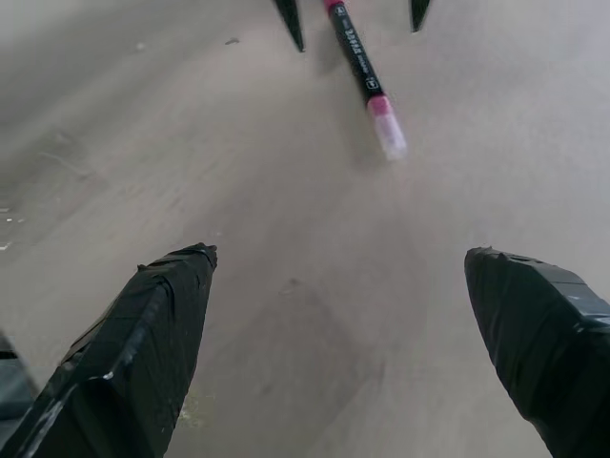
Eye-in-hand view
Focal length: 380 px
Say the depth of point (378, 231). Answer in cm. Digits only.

15.4

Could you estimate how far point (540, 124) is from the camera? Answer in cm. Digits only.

17.8

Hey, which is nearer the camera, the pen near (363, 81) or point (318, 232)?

point (318, 232)

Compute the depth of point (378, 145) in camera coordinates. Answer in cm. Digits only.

17.6

